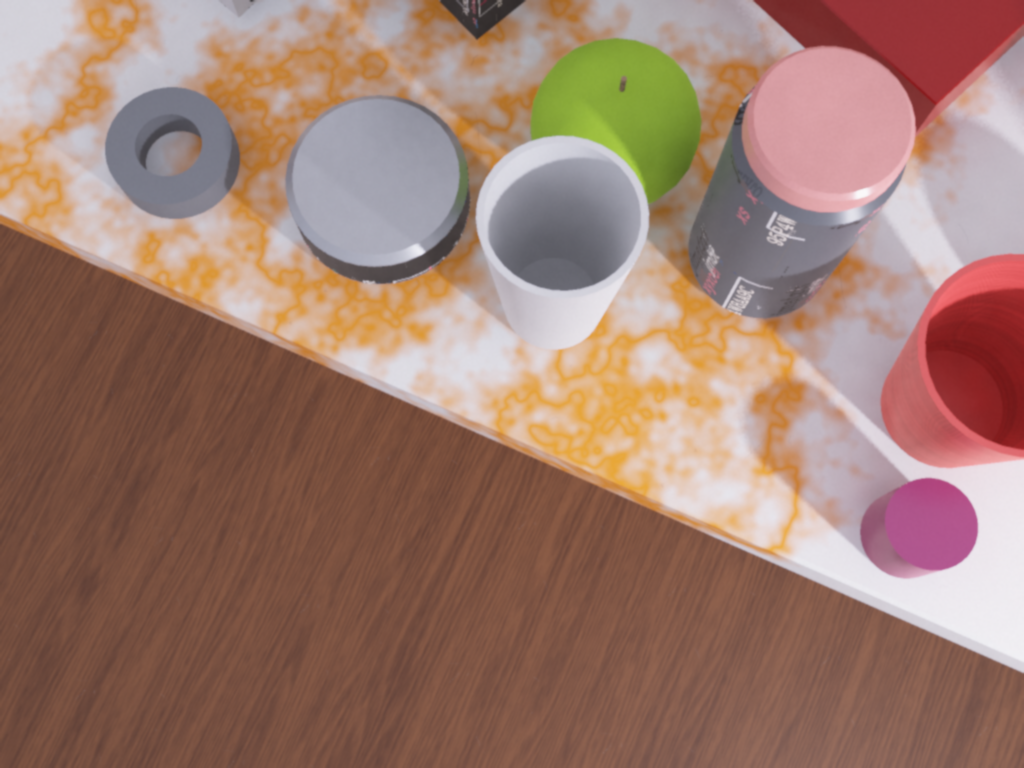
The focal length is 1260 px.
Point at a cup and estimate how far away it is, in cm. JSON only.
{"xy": [560, 235], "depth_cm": 58.0}
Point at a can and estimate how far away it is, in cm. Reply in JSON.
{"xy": [379, 189], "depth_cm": 57.9}
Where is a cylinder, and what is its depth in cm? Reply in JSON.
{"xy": [919, 529], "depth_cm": 53.7}
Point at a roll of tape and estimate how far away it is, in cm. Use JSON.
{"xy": [158, 122], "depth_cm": 61.0}
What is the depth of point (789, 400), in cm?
59.1
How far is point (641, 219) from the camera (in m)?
0.49
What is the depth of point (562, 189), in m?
0.54
